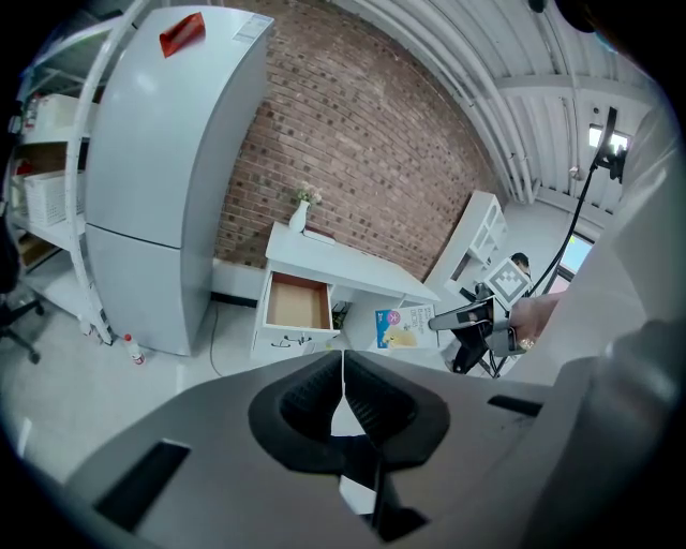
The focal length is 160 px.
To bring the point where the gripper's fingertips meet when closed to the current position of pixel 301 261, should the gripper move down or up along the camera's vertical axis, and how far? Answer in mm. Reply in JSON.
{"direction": "up", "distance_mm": 99}

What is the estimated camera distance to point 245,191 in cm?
94.5

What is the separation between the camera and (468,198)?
172.6cm

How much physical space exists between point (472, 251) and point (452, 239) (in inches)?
11.27

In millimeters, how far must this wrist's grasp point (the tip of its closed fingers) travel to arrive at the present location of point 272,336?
618

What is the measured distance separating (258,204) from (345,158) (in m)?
0.720

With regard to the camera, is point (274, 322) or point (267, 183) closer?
point (274, 322)

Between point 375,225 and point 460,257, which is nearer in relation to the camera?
point 375,225

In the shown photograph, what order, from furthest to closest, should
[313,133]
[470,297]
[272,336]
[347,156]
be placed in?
1. [470,297]
2. [347,156]
3. [313,133]
4. [272,336]

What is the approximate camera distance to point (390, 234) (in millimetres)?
1555

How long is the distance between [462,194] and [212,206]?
2.459 m

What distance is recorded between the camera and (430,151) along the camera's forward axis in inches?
49.08

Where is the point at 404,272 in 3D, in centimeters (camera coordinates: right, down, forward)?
(60.2, 1.5, 156.3)

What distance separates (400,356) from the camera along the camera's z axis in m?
1.597

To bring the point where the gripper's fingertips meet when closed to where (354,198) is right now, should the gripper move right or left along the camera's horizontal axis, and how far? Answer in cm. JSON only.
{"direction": "right", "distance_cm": 7.2}

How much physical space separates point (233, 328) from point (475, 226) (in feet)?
8.571

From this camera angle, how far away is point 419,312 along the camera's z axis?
12.25 inches

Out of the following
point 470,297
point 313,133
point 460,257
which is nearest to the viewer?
point 313,133

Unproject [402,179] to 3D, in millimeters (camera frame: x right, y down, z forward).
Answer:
(525, -832, 1307)

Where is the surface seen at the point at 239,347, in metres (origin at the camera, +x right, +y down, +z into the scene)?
(-0.721, 0.528, 0.941)

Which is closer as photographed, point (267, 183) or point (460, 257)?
point (267, 183)

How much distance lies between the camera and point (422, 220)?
1616 mm

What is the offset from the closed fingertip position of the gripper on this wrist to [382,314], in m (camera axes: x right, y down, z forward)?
(0.080, 0.047, 0.254)

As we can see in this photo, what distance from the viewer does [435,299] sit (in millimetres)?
1200

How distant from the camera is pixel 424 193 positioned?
4.788ft

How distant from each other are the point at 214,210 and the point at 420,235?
186.6 cm

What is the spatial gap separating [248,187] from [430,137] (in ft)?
5.403
